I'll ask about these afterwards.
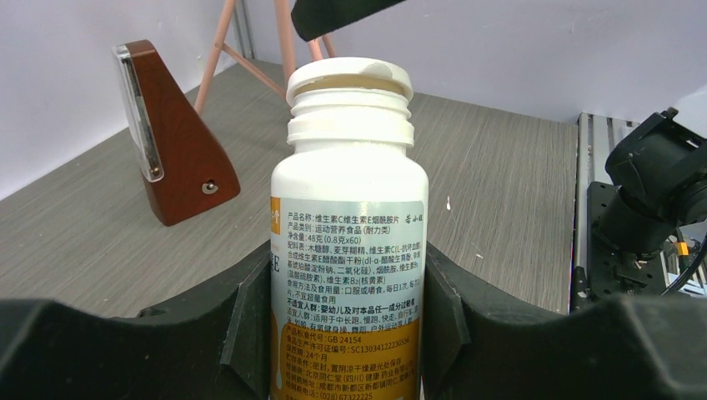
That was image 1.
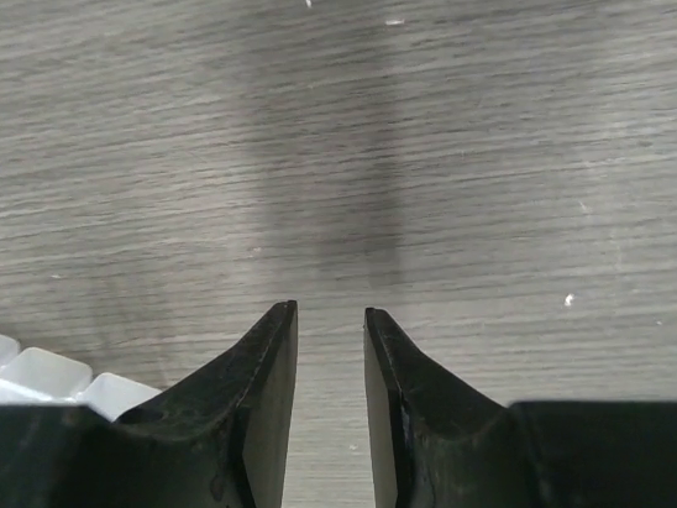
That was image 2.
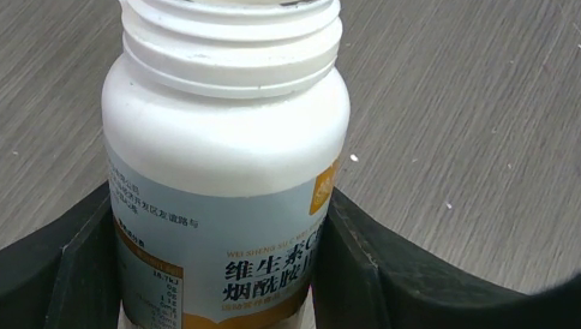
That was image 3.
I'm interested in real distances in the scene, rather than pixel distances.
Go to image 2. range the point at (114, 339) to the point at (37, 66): 0.092 m
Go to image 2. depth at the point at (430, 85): 0.136 m
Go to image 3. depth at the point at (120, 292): 0.122 m
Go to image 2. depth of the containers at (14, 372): 0.185 m
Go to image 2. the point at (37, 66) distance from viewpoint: 0.149 m
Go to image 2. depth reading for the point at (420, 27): 0.130 m
